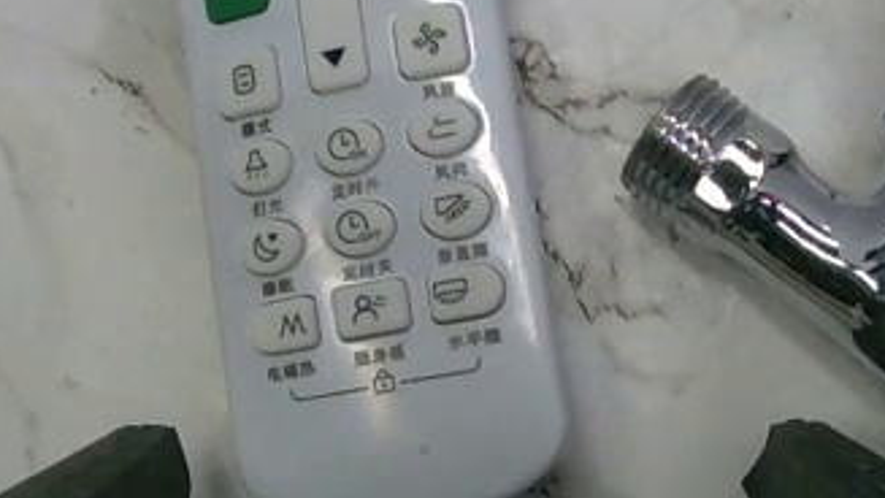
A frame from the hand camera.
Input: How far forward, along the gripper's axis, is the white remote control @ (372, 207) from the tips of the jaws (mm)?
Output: Approximately 20mm.
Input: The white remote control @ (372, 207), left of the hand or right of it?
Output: Looks like left.
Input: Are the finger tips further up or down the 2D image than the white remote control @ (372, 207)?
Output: In the 2D image, the finger tips appear further down.
